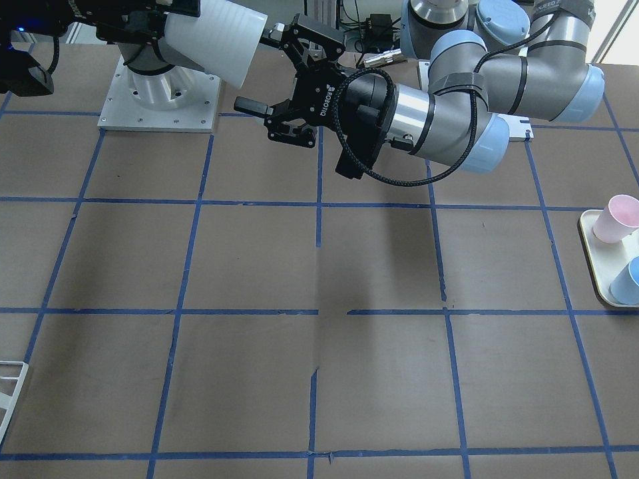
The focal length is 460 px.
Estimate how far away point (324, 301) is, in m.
0.862
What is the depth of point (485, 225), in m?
0.959
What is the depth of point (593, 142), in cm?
109.0
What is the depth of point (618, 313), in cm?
87.6
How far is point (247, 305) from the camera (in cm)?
85.5
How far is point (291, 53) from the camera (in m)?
0.495
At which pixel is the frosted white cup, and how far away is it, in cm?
(221, 41), 44.8 cm
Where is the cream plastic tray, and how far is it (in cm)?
(627, 273), 84.5 cm
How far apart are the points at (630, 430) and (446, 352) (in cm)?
32.3
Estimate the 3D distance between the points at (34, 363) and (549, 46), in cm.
92.7
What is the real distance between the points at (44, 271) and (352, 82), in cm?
71.3
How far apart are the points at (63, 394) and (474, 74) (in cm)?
80.0
